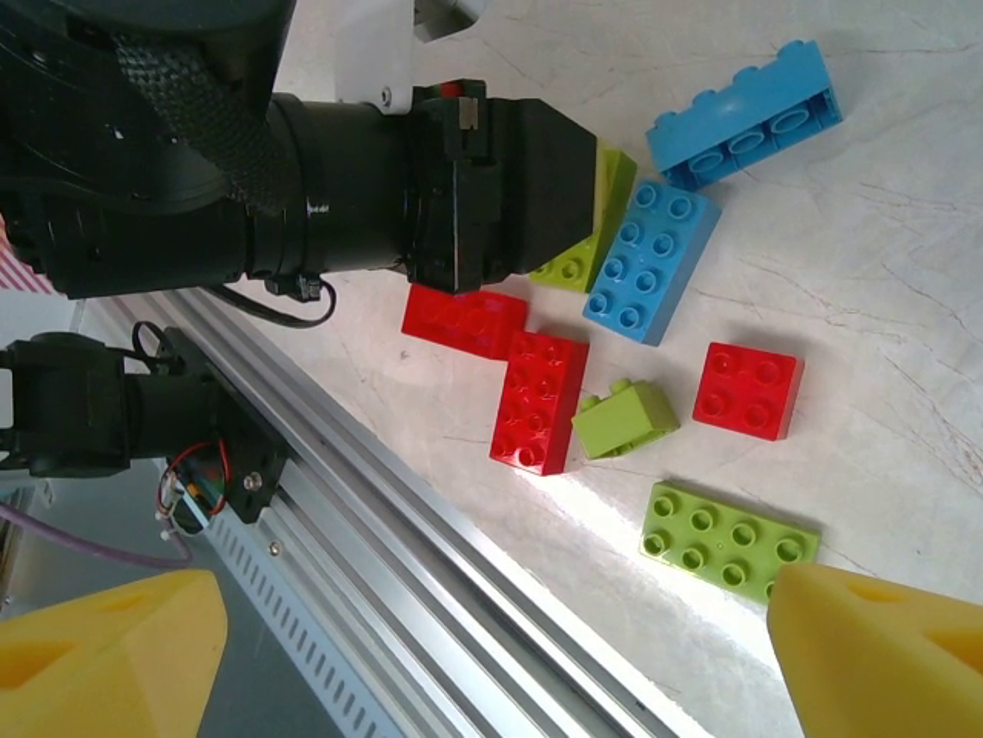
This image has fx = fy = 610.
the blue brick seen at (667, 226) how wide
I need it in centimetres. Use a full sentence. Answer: The real-world width of the blue brick seen at (667, 226) is close to 3.5 centimetres.
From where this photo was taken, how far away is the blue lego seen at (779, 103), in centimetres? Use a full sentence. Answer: In this image, the depth of the blue lego seen at (779, 103) is roughly 21.2 centimetres.
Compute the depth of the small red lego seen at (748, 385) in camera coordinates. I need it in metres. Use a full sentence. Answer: Measured from the camera, the small red lego seen at (748, 385) is 0.225 metres away.
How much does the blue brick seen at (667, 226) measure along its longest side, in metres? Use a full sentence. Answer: In the real world, the longest dimension of the blue brick seen at (667, 226) is about 0.061 metres.
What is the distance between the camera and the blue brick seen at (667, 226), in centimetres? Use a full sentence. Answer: In this image, the depth of the blue brick seen at (667, 226) is roughly 24.6 centimetres.
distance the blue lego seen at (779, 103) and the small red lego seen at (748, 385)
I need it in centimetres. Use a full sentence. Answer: The vector from the blue lego seen at (779, 103) to the small red lego seen at (748, 385) has a length of 10.1 centimetres.
